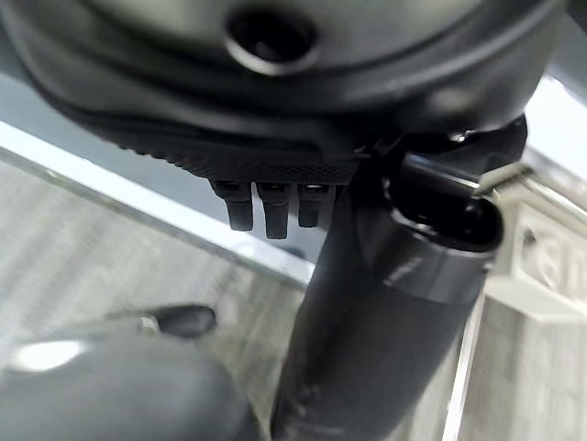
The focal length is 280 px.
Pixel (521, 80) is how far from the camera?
5 cm.
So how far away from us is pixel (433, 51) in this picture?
4 cm.
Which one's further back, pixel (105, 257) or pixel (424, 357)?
Pixel (105, 257).
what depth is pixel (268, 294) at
60 cm.
